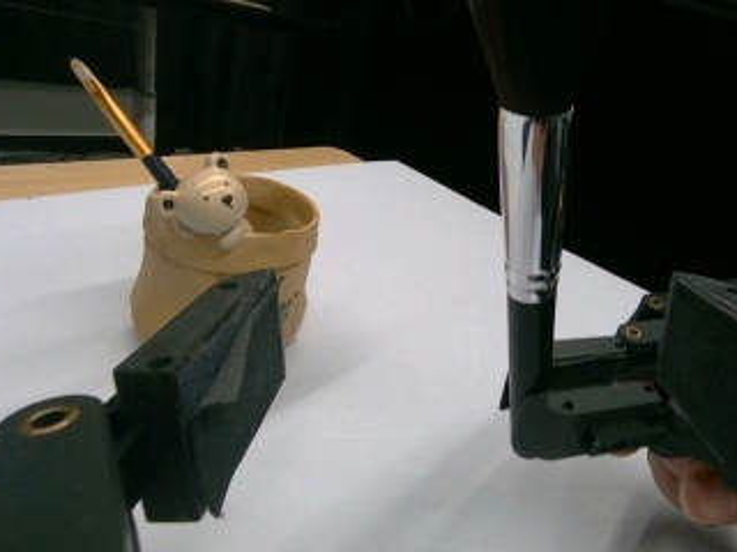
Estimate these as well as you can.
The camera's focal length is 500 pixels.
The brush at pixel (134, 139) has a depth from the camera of 21.4 centimetres.
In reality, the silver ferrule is 1.2 centimetres wide.
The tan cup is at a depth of 21.3 centimetres.
